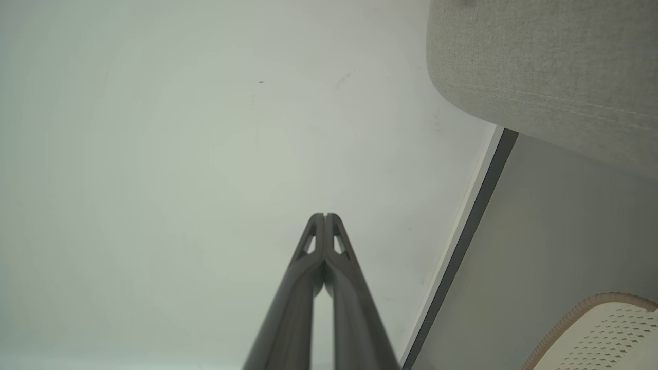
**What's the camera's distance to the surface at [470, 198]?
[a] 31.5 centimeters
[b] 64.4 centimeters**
[b] 64.4 centimeters

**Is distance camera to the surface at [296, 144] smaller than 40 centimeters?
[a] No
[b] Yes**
[a] No

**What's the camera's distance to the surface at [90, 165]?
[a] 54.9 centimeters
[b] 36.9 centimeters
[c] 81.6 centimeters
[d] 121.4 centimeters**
[a] 54.9 centimeters

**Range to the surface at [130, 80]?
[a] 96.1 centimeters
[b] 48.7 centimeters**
[b] 48.7 centimeters

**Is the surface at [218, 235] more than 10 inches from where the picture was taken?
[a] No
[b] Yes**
[b] Yes

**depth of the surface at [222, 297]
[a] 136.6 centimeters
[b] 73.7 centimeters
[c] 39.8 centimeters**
[b] 73.7 centimeters

